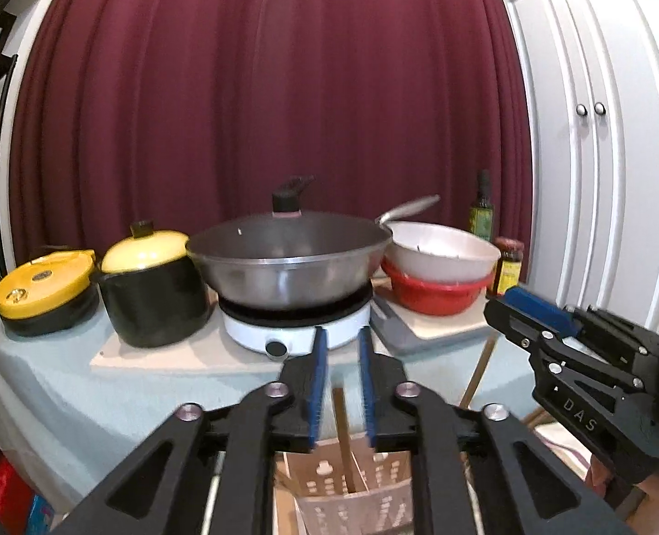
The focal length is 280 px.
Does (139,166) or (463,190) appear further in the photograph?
(463,190)

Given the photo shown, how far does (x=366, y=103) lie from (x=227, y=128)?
1.333 feet

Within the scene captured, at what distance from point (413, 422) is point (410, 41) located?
982 millimetres

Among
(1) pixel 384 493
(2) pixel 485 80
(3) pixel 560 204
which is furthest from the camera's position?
(3) pixel 560 204

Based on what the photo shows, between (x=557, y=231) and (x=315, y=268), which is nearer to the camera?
(x=315, y=268)

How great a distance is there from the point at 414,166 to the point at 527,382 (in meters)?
0.676

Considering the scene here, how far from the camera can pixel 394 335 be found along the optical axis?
1.443ft

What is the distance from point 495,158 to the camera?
657 mm

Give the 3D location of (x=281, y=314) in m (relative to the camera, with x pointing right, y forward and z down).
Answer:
(-0.064, 0.372, 0.063)

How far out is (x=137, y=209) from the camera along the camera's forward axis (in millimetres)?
709

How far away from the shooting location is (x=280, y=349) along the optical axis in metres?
0.357

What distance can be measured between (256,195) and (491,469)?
0.776 metres

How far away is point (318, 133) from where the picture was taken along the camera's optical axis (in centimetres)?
72.3

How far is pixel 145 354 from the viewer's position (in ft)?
1.285

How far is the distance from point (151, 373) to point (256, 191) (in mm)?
539

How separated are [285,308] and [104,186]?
741mm

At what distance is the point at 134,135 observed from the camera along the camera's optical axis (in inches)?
24.91

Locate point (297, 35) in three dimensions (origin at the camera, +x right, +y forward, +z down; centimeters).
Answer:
(-10.0, 59.9, -65.4)

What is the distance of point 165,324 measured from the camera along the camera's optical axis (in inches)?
16.27

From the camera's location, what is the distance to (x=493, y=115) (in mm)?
617

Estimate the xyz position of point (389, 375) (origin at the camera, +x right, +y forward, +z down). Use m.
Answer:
(0.020, 0.087, 0.036)

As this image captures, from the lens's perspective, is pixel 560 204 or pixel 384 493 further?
pixel 560 204

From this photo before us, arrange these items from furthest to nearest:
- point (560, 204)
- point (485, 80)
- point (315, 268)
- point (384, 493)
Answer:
point (560, 204) > point (485, 80) > point (315, 268) > point (384, 493)
